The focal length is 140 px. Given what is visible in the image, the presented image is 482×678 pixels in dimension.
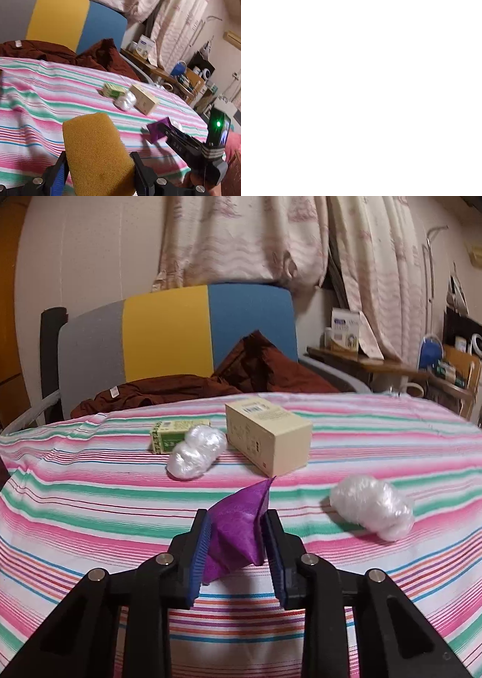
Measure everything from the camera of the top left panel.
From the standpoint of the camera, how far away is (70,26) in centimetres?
82.0

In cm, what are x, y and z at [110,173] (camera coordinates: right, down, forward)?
(-0.5, 4.8, 7.8)

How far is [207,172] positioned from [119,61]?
2.724 ft

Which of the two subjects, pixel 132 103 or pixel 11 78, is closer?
pixel 11 78

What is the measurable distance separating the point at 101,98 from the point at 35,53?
562mm

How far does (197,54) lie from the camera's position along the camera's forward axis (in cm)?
217.4

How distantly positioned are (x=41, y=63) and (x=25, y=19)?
587 mm

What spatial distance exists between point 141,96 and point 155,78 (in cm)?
93.5

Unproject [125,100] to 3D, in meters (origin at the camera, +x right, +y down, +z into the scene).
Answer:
(0.015, 0.006, 0.366)

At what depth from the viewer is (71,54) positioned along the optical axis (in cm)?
85.8

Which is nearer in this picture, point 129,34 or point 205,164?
point 205,164

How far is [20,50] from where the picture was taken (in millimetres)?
612

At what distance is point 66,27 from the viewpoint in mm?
809

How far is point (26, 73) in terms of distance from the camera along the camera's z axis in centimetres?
28.8

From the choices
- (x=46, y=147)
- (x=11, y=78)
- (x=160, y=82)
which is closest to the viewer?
(x=46, y=147)

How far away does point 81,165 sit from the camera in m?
0.08

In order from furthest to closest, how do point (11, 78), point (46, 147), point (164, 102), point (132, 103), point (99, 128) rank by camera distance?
1. point (164, 102)
2. point (132, 103)
3. point (11, 78)
4. point (46, 147)
5. point (99, 128)

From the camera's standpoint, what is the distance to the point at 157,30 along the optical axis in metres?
1.33

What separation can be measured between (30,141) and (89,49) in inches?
29.34

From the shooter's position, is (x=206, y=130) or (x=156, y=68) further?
(x=156, y=68)

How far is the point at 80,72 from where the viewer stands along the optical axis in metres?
0.44

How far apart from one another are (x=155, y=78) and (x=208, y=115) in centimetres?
184.8

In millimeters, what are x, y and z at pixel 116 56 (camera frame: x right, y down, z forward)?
(-20, -274, 880)
